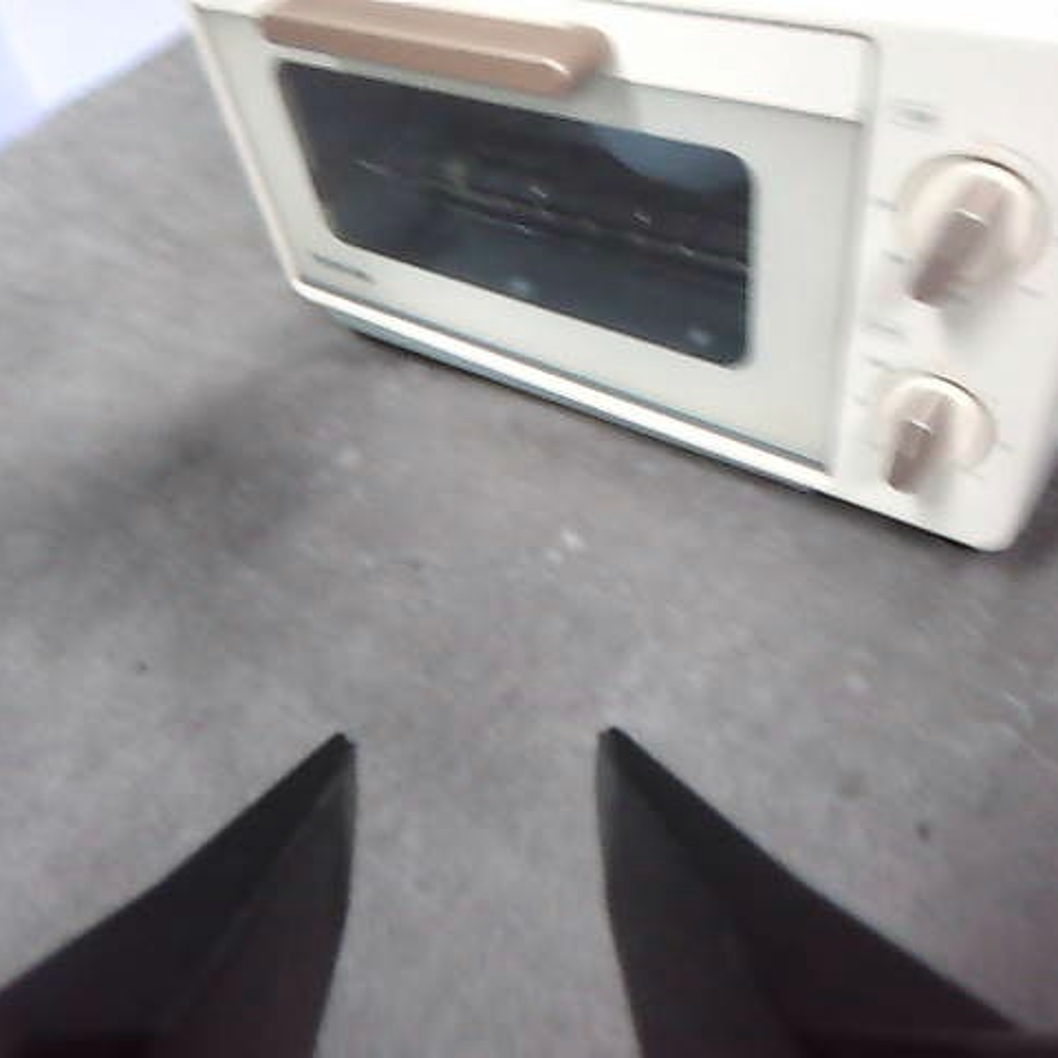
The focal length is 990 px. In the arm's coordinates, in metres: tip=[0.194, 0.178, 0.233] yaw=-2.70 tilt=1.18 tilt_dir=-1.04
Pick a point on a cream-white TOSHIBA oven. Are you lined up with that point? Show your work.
Cream-white TOSHIBA oven: pixel (673, 219)
Going straight down, the gripper lands: below the picture
Offset right in the picture ≈ 0.056 m
Offset up in the picture ≈ 0.258 m
Picture right, in the arm's axes = (cos(yaw), sin(yaw)) = (cos(-2.70), sin(-2.70)) = (-0.904, -0.427)
Picture up, in the arm's axes = (-sin(yaw), cos(yaw)) = (0.427, -0.904)
Move = offset right · picture right + offset up · picture up = 0.056 · (-0.904, -0.427) + 0.258 · (0.427, -0.904) = (0.060, -0.257) m
Goal = tip + move = (0.194, 0.178) + (0.060, -0.257) = (0.254, -0.079) m
Length of the move = √(0.060² + (-0.257)²) = 0.264 m
Lined up (within 0.02 m)? 0.264 ≥ 0.02, so no
